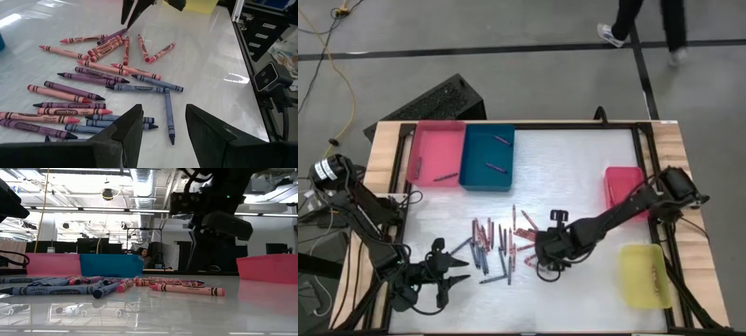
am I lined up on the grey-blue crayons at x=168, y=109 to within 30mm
No.
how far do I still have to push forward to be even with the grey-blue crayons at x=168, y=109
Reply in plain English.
The grey-blue crayons at x=168, y=109 is 100mm ahead.
